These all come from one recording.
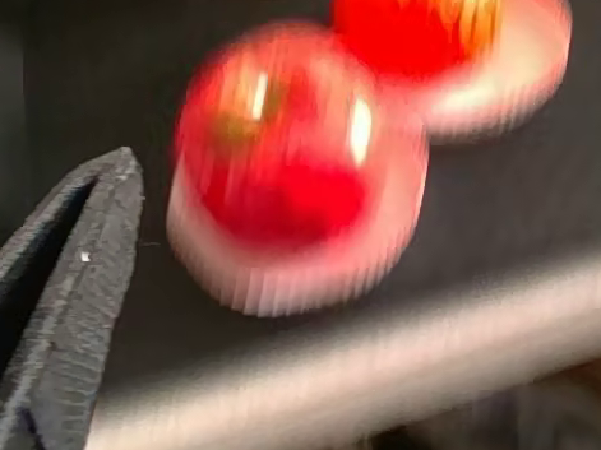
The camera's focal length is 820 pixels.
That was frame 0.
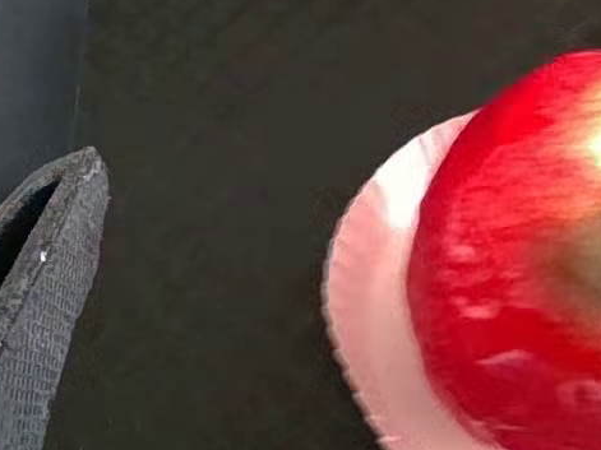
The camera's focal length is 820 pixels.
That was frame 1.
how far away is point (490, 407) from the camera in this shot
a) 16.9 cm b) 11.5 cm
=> b
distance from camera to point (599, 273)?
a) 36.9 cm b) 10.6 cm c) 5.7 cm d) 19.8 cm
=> b
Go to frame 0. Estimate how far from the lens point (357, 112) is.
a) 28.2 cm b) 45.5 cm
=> a
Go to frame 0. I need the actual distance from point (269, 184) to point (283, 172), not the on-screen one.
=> 0.6 cm
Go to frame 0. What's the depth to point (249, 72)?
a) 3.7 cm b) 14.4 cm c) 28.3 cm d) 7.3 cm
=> c
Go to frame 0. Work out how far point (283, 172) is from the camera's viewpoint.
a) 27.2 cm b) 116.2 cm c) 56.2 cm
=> a
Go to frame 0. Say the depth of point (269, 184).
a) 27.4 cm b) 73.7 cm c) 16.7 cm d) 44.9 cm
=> a
